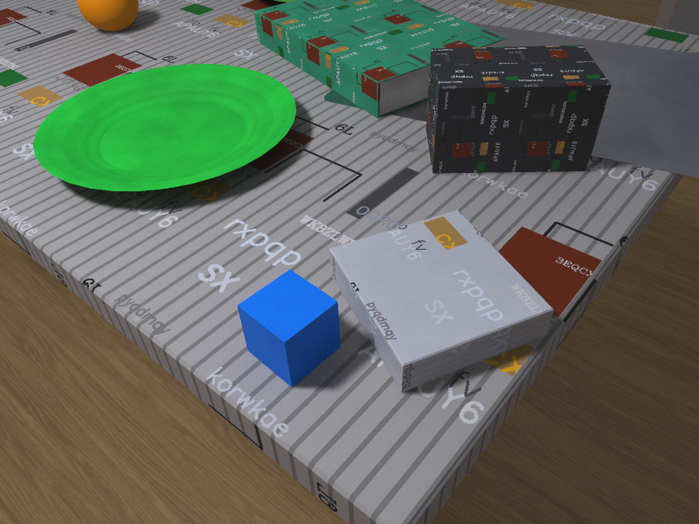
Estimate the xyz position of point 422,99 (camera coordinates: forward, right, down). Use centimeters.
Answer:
(53.0, 6.7, -15.0)

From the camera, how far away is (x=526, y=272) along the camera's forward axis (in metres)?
0.36

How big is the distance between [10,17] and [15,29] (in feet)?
0.17

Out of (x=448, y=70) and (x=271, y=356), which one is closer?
(x=271, y=356)

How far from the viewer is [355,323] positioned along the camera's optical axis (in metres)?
0.33

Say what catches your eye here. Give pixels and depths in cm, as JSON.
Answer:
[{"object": "book", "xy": [367, 46], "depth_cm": 54.2}, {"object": "plate", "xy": [164, 127], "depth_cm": 50.1}]

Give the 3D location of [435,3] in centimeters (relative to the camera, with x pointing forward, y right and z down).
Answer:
(72.1, 10.8, -32.3)

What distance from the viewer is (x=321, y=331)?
29.7cm

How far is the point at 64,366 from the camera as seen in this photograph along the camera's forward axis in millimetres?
1174

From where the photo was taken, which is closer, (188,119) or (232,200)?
(232,200)

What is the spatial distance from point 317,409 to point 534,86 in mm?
261

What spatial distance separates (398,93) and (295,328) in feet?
0.98

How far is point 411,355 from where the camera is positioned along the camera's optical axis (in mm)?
285

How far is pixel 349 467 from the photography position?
0.27 m

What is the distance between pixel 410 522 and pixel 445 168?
268mm

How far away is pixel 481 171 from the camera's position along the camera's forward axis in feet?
1.44

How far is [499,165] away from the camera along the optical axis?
435 millimetres
